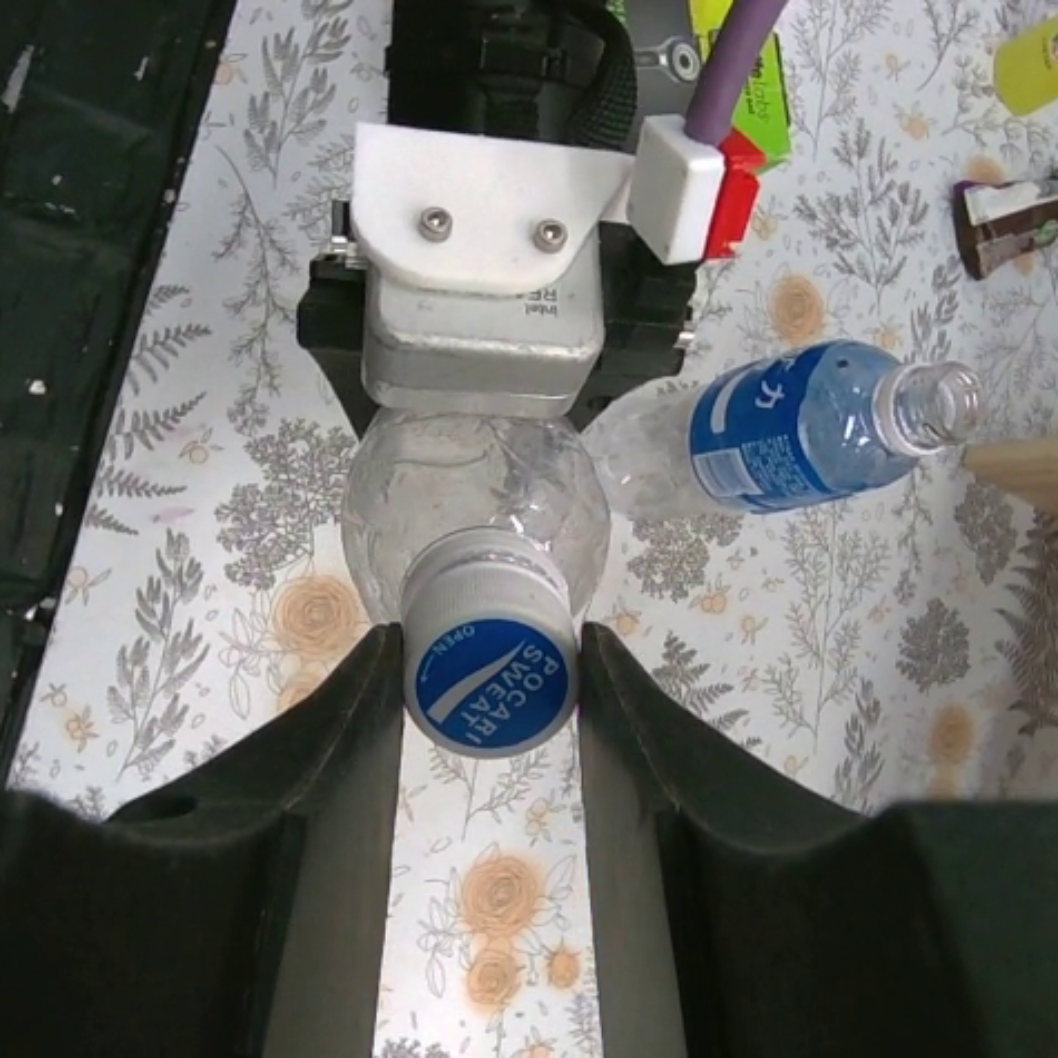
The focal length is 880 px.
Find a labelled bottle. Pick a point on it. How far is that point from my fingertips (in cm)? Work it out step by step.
Where the fingertips would meet: at (493, 646), depth ≈ 14.9 cm
Labelled bottle: at (816, 424), depth ≈ 30.8 cm
Ahead = object depth − fingertip depth = 30.8 − 14.9 = 15.9 cm
Right of the fingertips ≈ 11.2 cm
Down from the fingertips ≈ -5.8 cm
Total distance = √(ahead² + right² + down²) = √(15.9² + 11.2² + (-5.8)²) = 20.3 cm
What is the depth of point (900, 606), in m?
0.54
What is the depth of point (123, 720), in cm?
37.9
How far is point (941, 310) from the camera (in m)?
0.55
